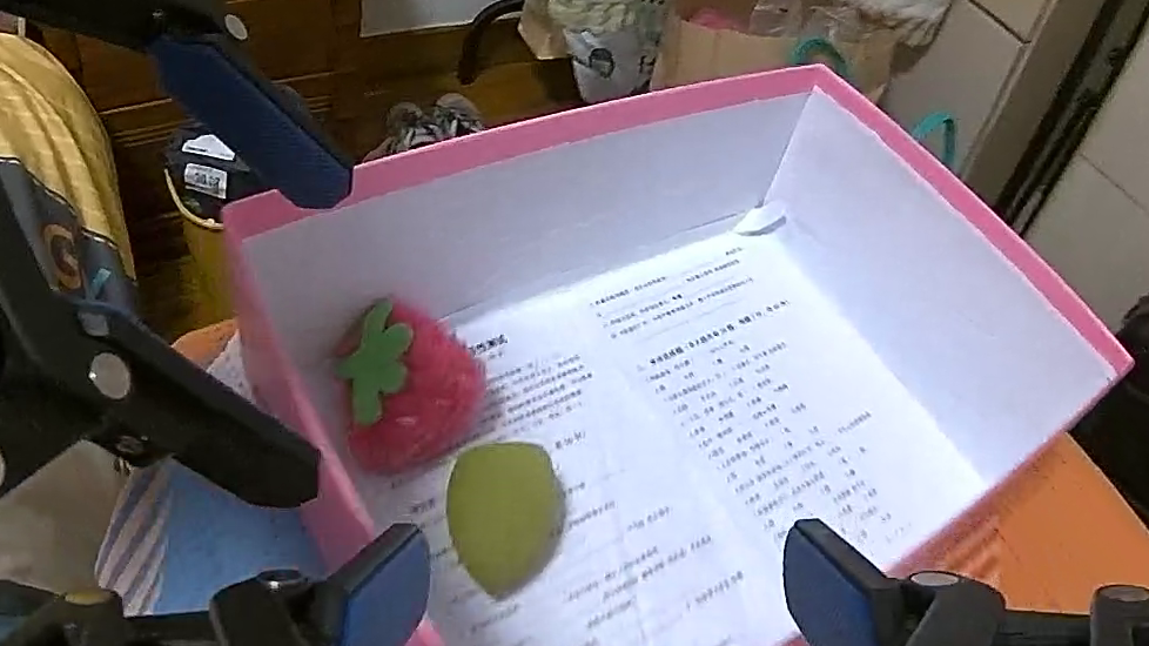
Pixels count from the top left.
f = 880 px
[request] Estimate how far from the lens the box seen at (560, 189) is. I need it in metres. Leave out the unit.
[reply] 0.364
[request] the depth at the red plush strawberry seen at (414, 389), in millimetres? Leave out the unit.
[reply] 322
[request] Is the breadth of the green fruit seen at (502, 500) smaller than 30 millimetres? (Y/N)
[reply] N
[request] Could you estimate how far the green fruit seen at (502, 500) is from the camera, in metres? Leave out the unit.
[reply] 0.317
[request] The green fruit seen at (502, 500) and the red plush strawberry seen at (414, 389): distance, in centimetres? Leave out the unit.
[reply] 5.3
